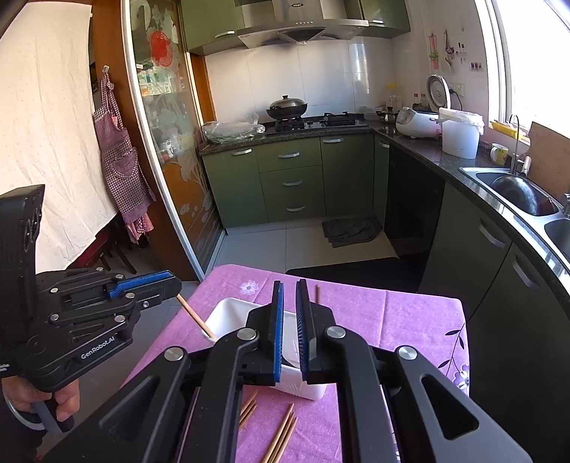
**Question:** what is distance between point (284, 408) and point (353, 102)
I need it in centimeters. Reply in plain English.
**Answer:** Straight line: 217.4 centimeters.

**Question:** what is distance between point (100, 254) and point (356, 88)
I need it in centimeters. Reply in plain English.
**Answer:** Straight line: 258.8 centimeters.

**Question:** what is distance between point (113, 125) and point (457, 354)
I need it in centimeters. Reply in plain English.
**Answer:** Straight line: 154.9 centimeters.

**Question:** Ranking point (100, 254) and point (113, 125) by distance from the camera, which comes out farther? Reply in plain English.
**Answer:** Point (100, 254), I'd say.

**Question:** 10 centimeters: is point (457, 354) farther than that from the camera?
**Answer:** Yep.

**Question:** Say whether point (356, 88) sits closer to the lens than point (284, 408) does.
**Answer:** Nope.

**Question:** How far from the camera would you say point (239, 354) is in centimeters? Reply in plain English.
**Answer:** Approximately 7.1 centimeters.

